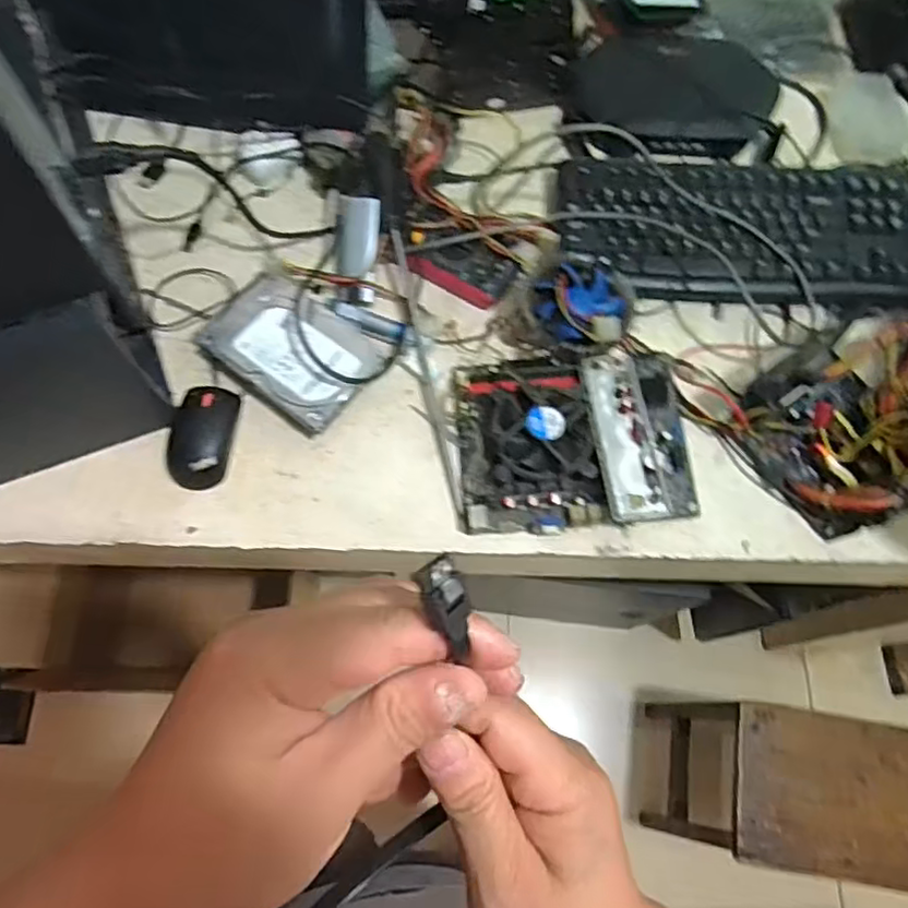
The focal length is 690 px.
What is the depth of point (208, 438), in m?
0.631
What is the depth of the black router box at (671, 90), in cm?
78.5
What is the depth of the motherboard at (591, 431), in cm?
64.0
